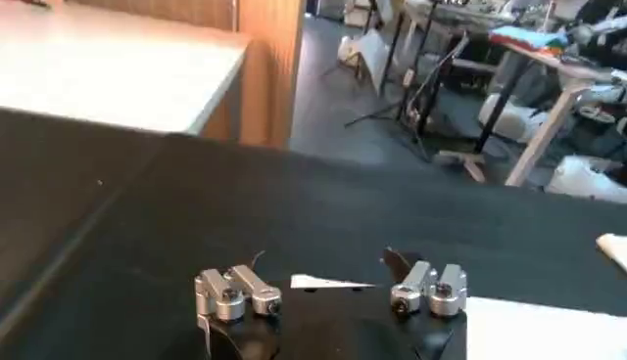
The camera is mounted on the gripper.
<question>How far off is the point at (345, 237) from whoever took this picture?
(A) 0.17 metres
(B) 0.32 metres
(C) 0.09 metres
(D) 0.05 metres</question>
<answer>B</answer>
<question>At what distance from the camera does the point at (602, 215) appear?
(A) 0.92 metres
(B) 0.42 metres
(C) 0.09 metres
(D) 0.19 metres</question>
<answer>B</answer>
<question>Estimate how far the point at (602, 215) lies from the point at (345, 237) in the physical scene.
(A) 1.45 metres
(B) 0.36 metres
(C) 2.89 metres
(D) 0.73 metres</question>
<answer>B</answer>
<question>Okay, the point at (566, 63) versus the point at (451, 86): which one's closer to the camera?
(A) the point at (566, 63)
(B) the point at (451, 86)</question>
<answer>A</answer>
